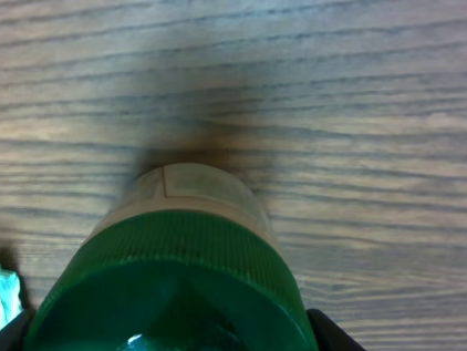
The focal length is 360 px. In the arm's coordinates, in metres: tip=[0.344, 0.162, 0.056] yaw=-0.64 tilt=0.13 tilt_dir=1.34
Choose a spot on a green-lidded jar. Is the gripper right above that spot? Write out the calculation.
Green-lidded jar: pixel (172, 321)
Spot straight below the gripper: (182, 329)
Error right in the image: about -0.001 m
Error up in the image: about 0.016 m
Image right, in the arm's axes = (cos(yaw), sin(yaw)) = (cos(-0.64), sin(-0.64)) = (0.802, -0.597)
Image up, in the arm's axes = (-sin(yaw), cos(yaw)) = (0.597, 0.802)
Move = error right * image right + error up * image up = -0.001 * (0.802, -0.597) + 0.016 * (0.597, 0.802) = (0.009, 0.013) m
New position = tip + move = (0.344, 0.162) + (0.009, 0.013) = (0.353, 0.175) m
Distance to move = sqrt(0.009^2 + 0.013^2) = 0.016 m
Lined up (within 0.02 m)? 0.016 < 0.02, so yes
